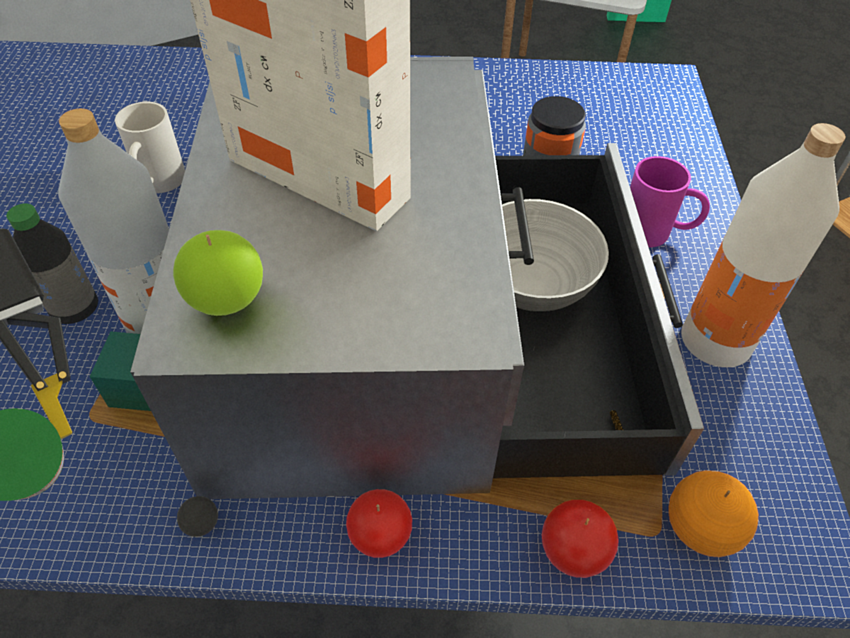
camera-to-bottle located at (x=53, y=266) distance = 837 mm
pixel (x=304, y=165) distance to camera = 687 mm
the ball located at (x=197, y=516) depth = 714 mm
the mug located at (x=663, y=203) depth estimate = 944 mm
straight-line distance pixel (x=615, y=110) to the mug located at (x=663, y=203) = 328 mm
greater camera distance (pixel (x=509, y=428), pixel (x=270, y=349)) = pixel (x=509, y=428)
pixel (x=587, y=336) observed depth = 895 mm
